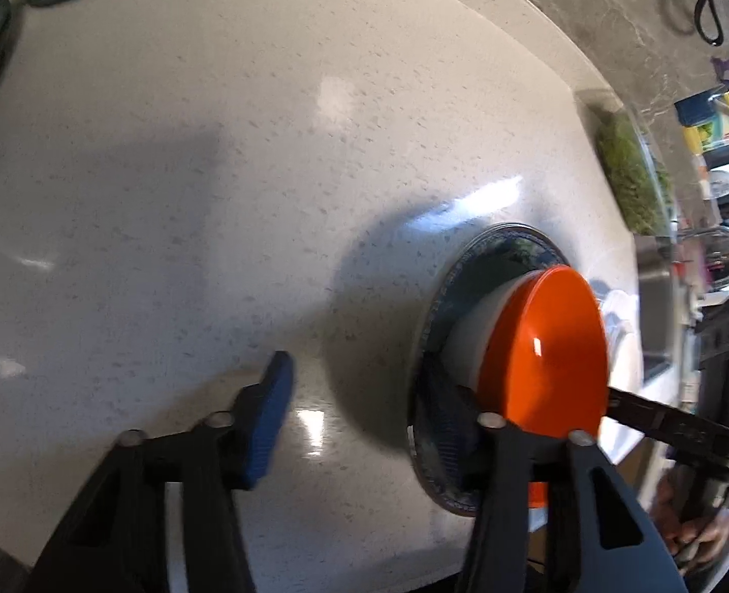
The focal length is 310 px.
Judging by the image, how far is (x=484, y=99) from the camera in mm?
203

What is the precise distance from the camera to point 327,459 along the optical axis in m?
0.136

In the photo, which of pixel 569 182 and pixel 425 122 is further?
pixel 569 182

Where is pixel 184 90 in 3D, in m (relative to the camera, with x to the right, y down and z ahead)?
(-0.092, -0.104, 0.114)

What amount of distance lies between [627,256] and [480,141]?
0.310m

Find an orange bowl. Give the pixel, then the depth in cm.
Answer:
(548,356), 16.0 cm

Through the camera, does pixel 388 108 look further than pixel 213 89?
Yes

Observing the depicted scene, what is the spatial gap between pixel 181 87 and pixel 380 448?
0.214 m

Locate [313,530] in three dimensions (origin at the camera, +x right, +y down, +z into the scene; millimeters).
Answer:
(-26, 123, 130)

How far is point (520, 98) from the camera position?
229mm

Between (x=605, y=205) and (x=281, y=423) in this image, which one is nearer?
(x=281, y=423)

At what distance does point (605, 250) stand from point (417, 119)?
270 millimetres

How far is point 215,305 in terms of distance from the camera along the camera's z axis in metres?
0.121

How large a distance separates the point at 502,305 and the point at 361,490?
116 millimetres

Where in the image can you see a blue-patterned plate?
[472,265]

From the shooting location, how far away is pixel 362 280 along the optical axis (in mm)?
149

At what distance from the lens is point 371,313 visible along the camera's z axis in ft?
0.493

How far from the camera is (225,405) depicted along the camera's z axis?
120 millimetres

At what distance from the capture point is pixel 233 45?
0.409ft
